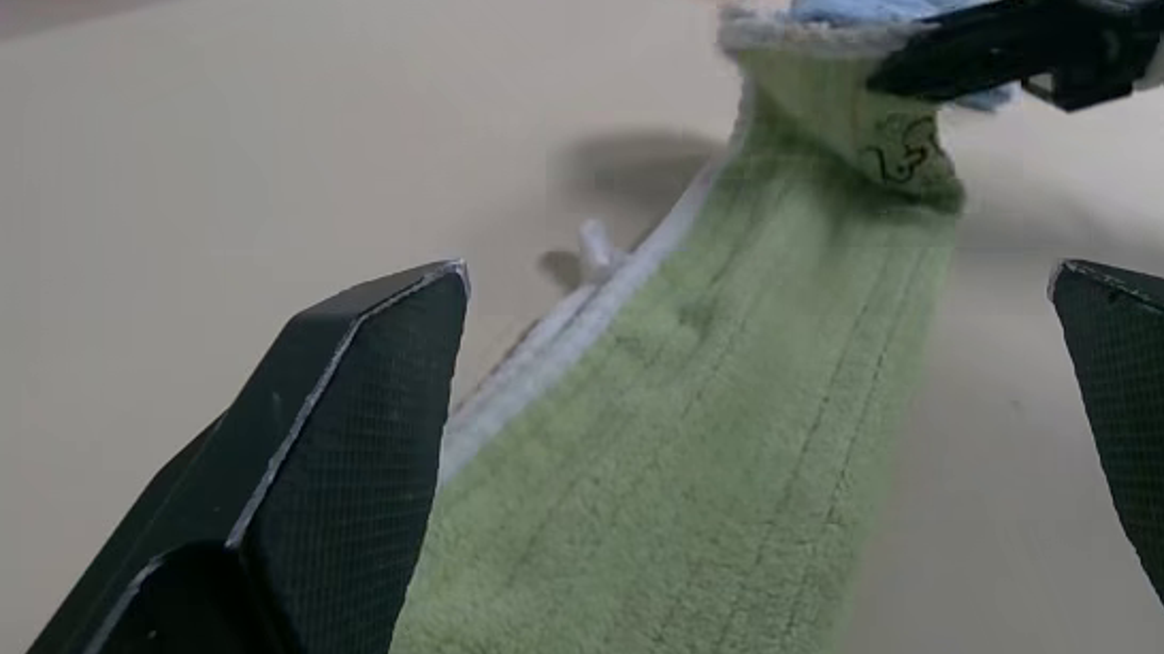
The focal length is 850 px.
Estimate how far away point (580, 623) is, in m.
0.177
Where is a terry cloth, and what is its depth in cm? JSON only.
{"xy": [666, 473], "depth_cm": 21.8}
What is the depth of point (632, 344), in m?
0.262
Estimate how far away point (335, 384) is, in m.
0.068
